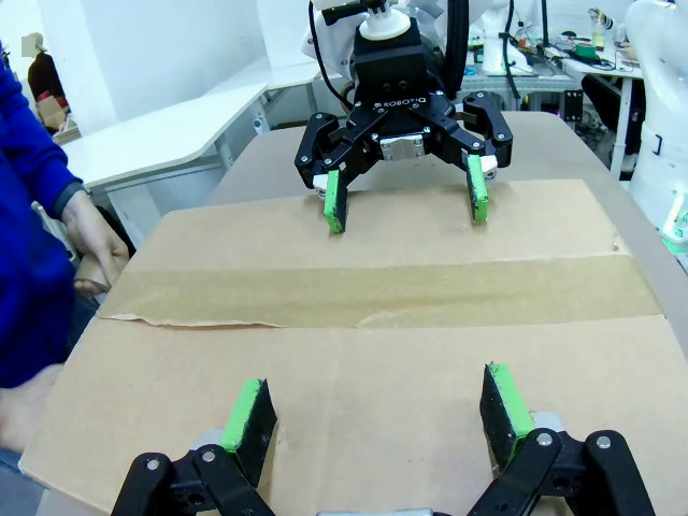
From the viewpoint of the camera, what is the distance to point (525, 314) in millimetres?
165

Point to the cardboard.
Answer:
[354, 381]

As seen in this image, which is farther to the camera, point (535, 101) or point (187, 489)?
point (535, 101)

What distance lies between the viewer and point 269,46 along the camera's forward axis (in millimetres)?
1687

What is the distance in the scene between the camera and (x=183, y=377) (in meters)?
0.168

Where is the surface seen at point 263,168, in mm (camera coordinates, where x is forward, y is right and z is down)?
(604, -128, -153)

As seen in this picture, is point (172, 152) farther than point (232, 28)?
No

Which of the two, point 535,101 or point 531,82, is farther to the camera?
point 535,101

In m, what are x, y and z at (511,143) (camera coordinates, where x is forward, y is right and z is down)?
(0.236, 0.111, -0.080)

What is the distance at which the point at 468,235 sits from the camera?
0.753 feet

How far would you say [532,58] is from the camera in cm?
152.5

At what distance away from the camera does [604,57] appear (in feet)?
4.364

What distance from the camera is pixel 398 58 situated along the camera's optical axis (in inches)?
9.58

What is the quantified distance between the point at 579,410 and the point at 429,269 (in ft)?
0.370

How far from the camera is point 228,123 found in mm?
890

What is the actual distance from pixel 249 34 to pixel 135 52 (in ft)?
4.729

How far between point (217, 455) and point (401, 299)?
121 millimetres

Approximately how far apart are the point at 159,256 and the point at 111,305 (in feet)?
0.161
